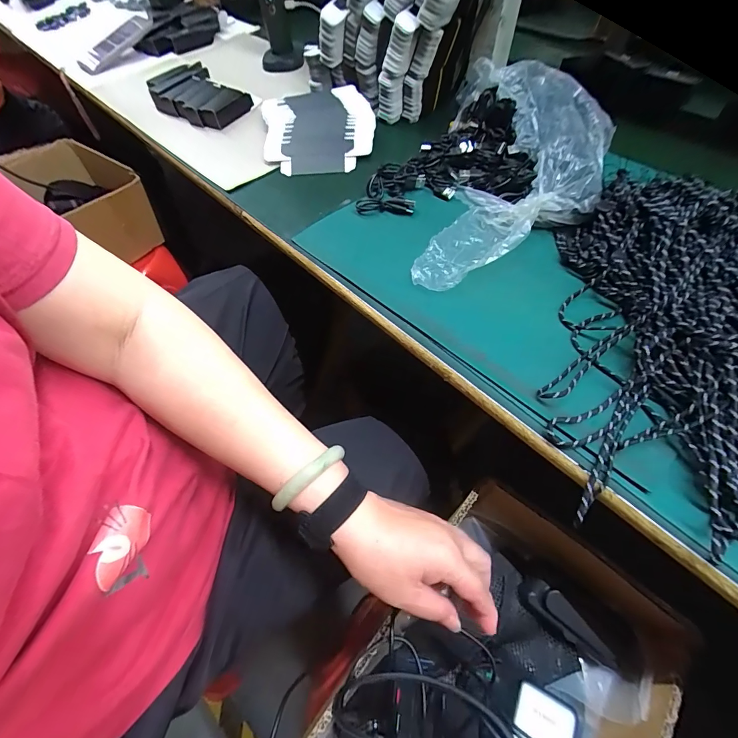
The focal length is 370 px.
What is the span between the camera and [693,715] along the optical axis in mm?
665

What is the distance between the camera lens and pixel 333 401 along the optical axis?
786 mm

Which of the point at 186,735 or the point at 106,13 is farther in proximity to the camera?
the point at 106,13

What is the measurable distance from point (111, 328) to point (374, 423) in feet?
0.99

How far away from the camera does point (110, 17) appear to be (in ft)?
3.52

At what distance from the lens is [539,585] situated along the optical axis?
0.39 m

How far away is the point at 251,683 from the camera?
73.9cm

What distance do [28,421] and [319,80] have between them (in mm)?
690

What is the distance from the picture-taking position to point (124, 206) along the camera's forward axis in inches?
31.93

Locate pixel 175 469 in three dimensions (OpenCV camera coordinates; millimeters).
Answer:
(-163, 85, 315)

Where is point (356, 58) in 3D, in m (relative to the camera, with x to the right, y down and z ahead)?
(-0.021, -0.491, 0.592)

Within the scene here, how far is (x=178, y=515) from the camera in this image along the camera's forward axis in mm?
308

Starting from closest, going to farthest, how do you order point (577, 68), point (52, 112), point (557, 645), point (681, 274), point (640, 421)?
1. point (640, 421)
2. point (681, 274)
3. point (557, 645)
4. point (577, 68)
5. point (52, 112)

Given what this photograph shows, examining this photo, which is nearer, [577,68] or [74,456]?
[74,456]

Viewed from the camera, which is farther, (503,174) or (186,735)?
(186,735)

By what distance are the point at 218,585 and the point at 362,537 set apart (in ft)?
0.55

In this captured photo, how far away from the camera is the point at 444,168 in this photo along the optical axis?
478mm

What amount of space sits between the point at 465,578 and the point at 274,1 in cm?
106.5

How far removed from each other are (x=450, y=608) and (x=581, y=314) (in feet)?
0.92

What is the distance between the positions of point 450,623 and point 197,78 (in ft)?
2.93

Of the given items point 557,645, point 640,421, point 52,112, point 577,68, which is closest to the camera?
point 640,421

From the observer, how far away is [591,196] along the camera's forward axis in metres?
0.38

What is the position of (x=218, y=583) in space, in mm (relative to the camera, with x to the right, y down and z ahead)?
(-138, 198, 344)
